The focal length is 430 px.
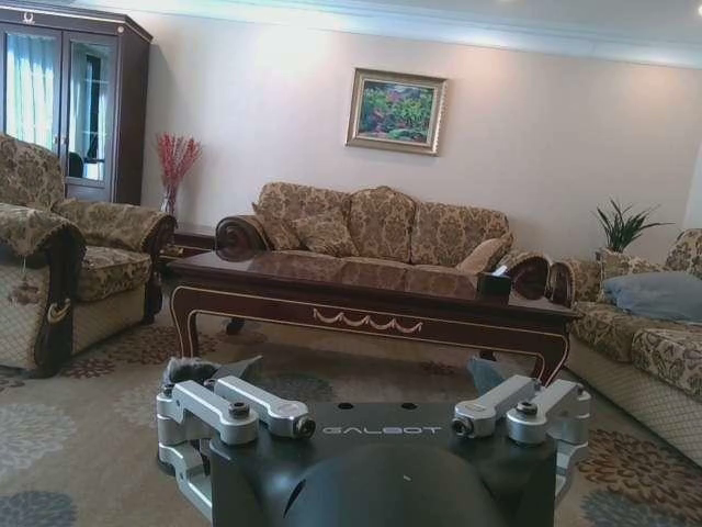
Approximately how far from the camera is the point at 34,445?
4.208ft

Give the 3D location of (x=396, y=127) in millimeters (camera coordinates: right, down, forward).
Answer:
(431, -1187, 3681)

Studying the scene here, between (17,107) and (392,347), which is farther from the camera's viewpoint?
(17,107)

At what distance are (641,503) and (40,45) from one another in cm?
463.5

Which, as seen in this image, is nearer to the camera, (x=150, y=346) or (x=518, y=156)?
(x=150, y=346)

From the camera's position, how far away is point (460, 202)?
12.273ft

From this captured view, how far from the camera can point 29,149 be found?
2.244 meters

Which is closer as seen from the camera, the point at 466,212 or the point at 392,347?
the point at 392,347

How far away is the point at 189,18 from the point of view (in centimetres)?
363.5

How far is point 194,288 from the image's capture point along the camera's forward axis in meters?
1.805

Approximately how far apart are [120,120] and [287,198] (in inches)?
57.29

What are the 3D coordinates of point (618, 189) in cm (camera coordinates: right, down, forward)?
(233.1, -66.1, 365.7)

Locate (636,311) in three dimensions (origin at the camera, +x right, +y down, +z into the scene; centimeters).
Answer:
(143.7, 22.1, 210.9)

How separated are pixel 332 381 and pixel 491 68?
2.993 metres

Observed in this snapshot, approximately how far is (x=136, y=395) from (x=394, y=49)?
3.266 meters

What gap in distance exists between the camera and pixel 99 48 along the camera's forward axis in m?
3.314

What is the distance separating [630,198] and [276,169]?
3056mm

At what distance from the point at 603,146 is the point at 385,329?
118.76 inches

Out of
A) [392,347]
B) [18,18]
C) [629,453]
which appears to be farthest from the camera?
[18,18]

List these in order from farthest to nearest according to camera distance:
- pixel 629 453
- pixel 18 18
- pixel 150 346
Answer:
pixel 18 18 → pixel 150 346 → pixel 629 453

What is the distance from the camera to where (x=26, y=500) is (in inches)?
42.14

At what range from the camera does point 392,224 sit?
349.4 centimetres

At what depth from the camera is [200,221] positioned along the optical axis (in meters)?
3.850
